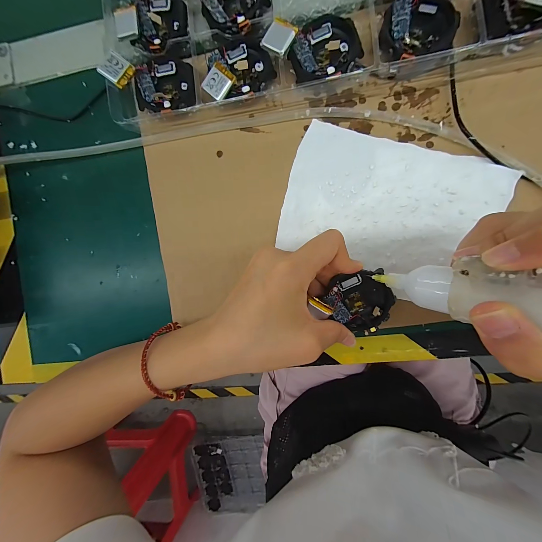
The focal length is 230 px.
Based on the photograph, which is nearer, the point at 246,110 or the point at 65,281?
the point at 246,110

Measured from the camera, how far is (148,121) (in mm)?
213

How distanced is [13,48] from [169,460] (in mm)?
1110

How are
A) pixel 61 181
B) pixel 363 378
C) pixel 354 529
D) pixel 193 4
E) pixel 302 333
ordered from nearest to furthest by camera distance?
pixel 302 333 < pixel 354 529 < pixel 193 4 < pixel 61 181 < pixel 363 378

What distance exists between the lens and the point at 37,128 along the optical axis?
0.785 ft

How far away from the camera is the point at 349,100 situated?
0.196 meters

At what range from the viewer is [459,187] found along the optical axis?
18.4 cm

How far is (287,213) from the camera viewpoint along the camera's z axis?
0.203m

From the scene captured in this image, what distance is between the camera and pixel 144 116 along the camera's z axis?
0.695ft

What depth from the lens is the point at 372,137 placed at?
19.3 cm

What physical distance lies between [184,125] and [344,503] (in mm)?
342

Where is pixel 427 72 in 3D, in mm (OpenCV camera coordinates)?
(126, -159, 187)

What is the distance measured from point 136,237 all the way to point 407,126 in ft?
0.851

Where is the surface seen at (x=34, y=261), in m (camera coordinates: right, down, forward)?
(-0.249, -0.010, 0.245)

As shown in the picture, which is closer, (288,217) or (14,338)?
(288,217)

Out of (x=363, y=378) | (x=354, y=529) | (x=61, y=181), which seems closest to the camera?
(x=354, y=529)

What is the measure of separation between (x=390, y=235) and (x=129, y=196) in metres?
0.240

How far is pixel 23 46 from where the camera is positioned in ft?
0.766

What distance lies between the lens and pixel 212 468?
95.1cm

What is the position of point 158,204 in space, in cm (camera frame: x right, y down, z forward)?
(-10.6, -6.3, 22.0)

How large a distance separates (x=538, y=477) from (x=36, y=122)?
4.259 feet

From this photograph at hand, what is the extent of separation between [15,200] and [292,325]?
1.053ft

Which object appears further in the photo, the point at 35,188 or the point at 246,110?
the point at 35,188
